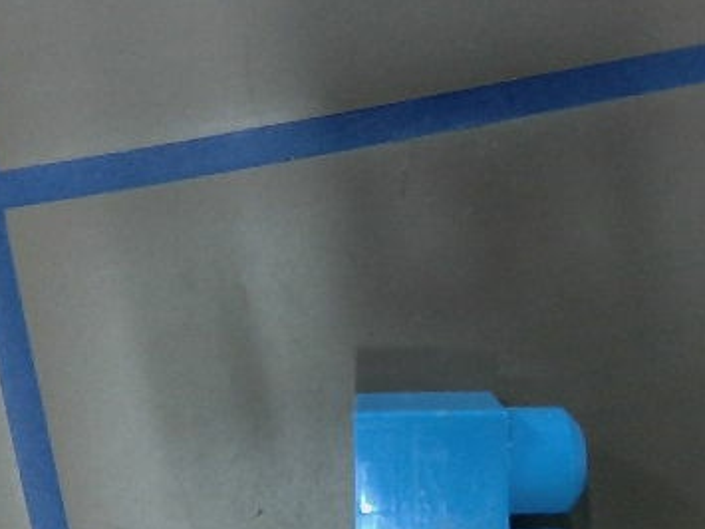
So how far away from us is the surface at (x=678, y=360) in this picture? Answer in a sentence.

The distance between the lens and the surface at (x=678, y=360) is 23.0 centimeters.

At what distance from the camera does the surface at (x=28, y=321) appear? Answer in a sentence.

Measured from the camera, the surface at (x=28, y=321) is 23.2 centimeters away.

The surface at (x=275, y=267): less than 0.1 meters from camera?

No

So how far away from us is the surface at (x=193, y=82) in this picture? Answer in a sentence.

The distance between the lens and the surface at (x=193, y=82) is 23.0 centimeters.

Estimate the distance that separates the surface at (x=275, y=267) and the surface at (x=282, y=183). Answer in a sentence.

The direct distance between the surface at (x=275, y=267) and the surface at (x=282, y=183) works out to 2.1 centimeters.

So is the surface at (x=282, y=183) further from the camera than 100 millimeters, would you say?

Yes

